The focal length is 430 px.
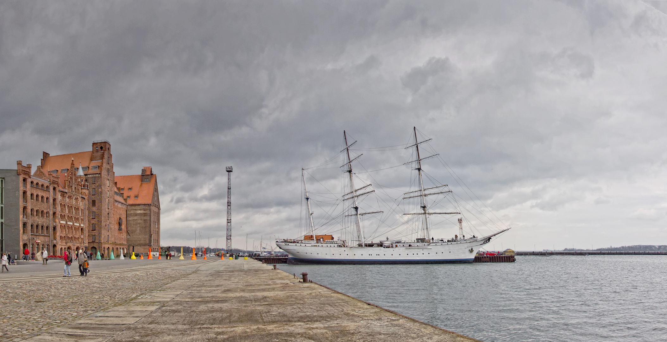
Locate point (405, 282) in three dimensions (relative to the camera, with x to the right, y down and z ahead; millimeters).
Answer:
(7552, 11761, 45625)

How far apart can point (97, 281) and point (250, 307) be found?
15859 mm

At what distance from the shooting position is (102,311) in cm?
1208

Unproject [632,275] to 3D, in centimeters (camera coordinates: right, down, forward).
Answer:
(4440, 1553, 6444)

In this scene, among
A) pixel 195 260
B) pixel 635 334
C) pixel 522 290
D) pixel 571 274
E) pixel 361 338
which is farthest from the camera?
pixel 195 260

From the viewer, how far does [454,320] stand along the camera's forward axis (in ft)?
73.3

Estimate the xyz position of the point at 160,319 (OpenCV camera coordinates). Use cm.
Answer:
(-425, 365, 1070)

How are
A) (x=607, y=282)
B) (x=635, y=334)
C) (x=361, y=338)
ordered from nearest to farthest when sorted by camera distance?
1. (x=361, y=338)
2. (x=635, y=334)
3. (x=607, y=282)

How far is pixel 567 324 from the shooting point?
75.6 feet

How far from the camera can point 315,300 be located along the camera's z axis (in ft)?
47.6

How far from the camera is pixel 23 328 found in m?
9.62

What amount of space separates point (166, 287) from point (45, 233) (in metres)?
71.1

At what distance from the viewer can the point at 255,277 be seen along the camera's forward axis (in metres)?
26.8

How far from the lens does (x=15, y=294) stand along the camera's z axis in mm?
16781

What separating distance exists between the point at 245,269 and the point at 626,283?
139 feet

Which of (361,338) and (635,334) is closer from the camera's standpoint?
(361,338)

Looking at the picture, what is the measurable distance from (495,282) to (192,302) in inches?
1599

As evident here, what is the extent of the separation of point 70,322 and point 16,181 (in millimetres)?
71569

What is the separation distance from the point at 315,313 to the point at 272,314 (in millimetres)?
1142

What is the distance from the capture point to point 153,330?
30.3ft

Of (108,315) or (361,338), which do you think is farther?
(108,315)

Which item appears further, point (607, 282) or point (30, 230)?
point (30, 230)

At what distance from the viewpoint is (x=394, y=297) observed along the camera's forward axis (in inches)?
1252
